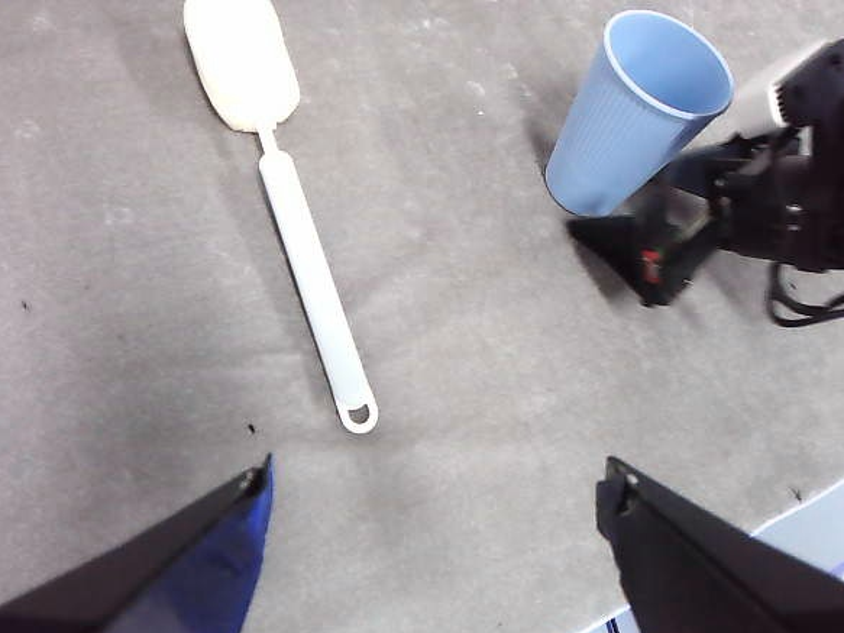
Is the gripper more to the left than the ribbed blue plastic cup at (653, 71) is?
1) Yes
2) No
1

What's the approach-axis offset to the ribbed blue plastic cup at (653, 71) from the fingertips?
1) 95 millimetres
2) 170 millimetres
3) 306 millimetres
3

